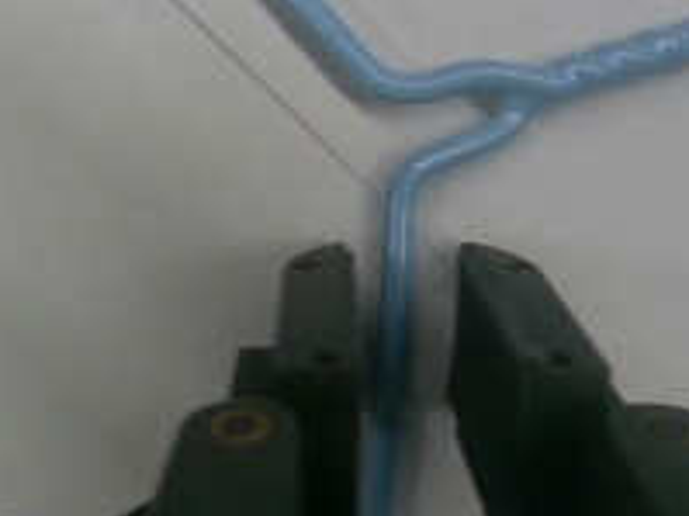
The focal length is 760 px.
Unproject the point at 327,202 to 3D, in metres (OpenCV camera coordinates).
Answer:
(-0.003, -0.008, 0.108)

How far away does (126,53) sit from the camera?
10.7cm

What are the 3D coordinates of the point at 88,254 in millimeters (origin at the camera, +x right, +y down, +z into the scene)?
(-37, 0, 109)

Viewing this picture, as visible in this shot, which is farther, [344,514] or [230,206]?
[230,206]

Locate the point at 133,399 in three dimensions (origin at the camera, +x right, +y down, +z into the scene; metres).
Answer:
(-0.031, 0.021, 0.110)

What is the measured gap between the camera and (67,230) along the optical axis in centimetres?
10.9

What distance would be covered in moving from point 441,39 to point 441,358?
4.5cm

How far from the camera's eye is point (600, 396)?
0.069m

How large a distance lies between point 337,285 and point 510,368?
22 millimetres

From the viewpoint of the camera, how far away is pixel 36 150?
0.108 m

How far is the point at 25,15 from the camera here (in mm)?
106

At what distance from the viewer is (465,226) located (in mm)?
108

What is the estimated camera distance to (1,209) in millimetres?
108

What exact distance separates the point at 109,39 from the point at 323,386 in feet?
0.212

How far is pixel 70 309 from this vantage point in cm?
10.9

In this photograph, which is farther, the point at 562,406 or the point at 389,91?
the point at 389,91

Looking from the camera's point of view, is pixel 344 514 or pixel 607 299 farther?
pixel 607 299

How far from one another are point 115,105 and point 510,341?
67 millimetres

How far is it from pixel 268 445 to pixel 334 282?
25 mm

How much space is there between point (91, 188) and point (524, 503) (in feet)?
0.239

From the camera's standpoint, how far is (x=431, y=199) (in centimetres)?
10.8
